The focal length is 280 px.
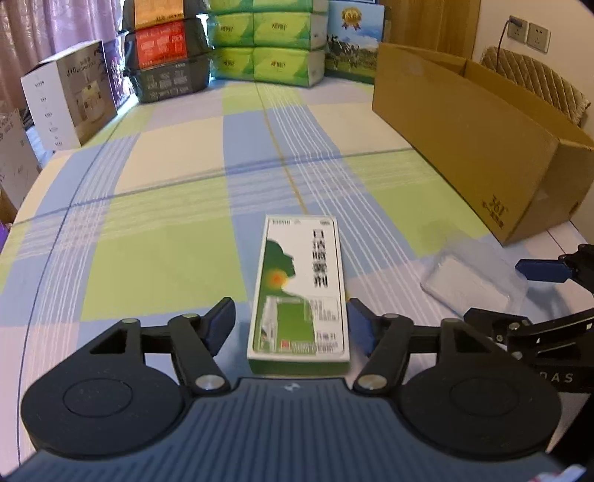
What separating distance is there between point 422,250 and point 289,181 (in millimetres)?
154

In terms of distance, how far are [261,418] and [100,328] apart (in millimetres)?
190

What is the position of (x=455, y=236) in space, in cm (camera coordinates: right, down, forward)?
(16.1, 0.0, 23.9)

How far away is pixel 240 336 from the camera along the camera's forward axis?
17.6 centimetres

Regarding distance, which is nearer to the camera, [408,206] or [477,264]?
[477,264]

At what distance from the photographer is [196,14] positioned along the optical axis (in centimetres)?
39.5

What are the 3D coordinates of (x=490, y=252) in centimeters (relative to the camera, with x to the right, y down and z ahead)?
(19.7, 1.6, 22.4)

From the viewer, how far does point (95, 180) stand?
0.307 metres

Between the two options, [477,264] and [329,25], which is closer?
[477,264]

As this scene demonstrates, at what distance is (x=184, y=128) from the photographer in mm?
393

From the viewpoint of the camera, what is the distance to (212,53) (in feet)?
1.577

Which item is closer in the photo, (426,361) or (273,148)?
(426,361)

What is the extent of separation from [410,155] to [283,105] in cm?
23.5

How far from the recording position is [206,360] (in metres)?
0.070

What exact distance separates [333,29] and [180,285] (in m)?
0.605

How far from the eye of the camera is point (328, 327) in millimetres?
140

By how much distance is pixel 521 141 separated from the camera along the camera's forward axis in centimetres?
17.4

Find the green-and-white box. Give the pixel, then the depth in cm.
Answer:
(302, 292), 15.7 cm
